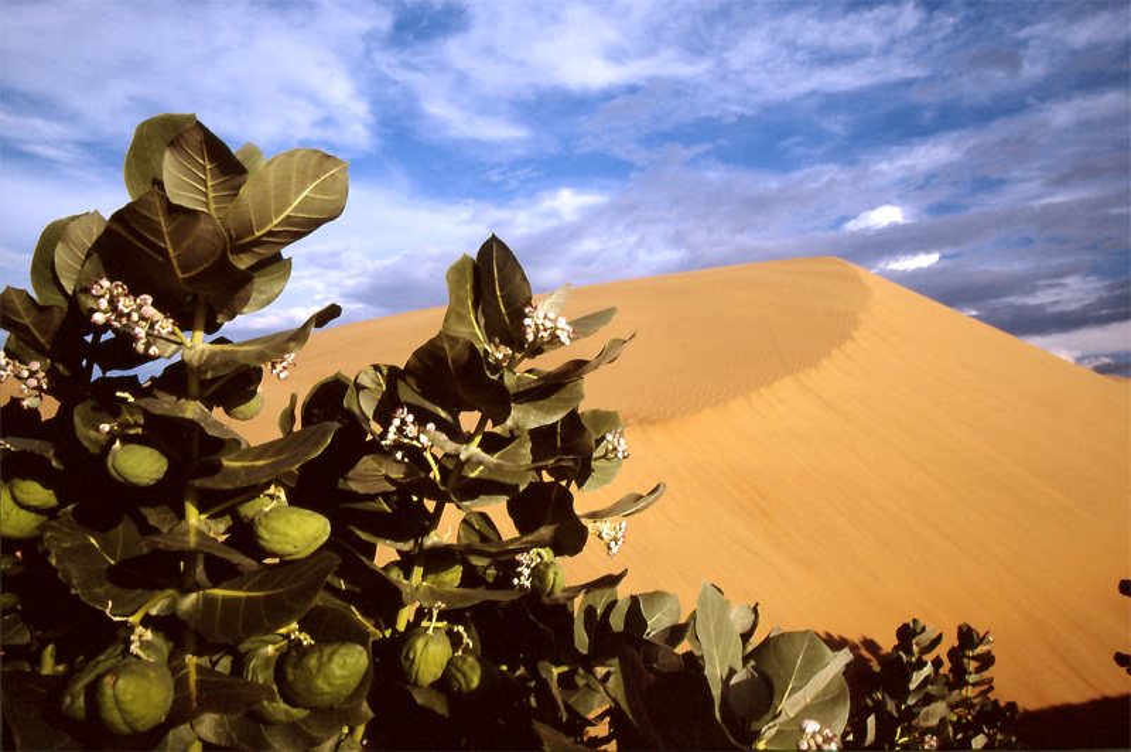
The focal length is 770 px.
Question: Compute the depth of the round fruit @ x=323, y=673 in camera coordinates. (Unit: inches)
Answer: Approx. 29.0 inches.

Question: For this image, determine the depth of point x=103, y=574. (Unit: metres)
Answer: Approx. 0.763 metres.

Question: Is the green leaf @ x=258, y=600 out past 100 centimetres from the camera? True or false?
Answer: False.

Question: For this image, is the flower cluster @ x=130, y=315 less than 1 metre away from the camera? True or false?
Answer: True.

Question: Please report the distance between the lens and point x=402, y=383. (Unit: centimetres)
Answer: Approx. 85.1 centimetres.

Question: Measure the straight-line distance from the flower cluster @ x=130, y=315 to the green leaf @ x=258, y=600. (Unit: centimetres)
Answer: Approx. 30.3 centimetres.

